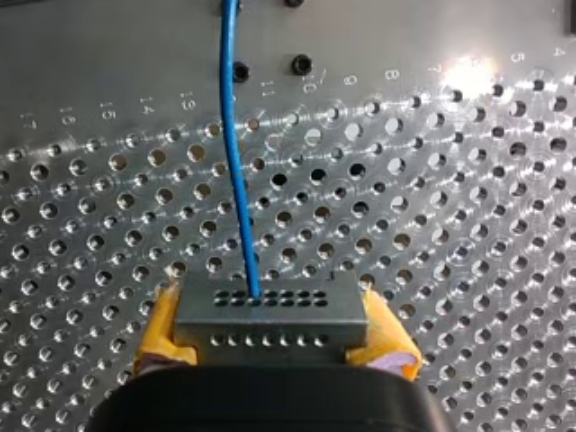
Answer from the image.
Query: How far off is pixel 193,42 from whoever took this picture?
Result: 10.2 inches
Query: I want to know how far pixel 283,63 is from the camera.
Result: 10.4 inches
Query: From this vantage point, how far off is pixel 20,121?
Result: 10.4 inches
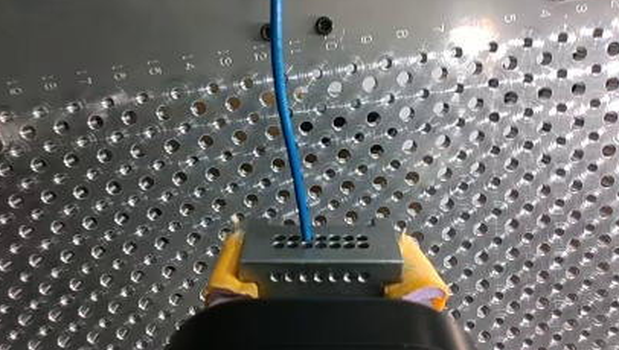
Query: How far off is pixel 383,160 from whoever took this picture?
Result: 10.9 inches
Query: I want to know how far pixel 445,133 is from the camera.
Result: 10.8 inches
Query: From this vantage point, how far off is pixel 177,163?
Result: 10.9 inches
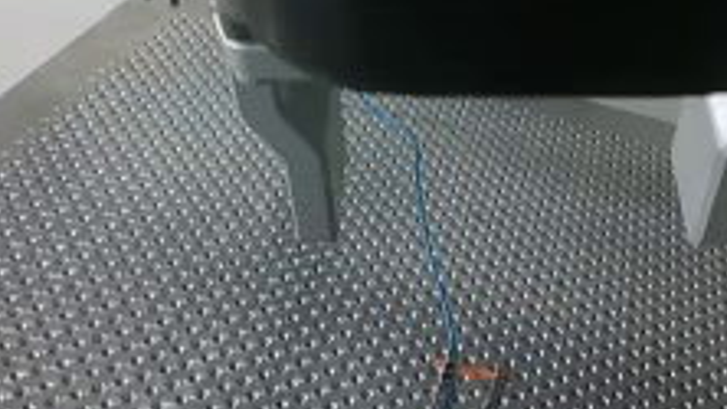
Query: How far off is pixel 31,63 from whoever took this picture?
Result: 73.1 inches
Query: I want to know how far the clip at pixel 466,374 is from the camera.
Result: 27.7 inches
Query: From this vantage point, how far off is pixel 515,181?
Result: 36.2 inches
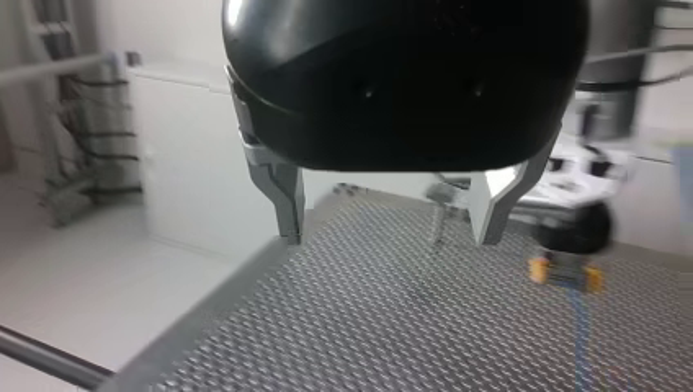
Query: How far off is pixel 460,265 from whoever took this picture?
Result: 31.5 inches
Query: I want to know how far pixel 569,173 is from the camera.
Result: 15.6 inches
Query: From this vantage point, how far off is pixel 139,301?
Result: 68.8 inches
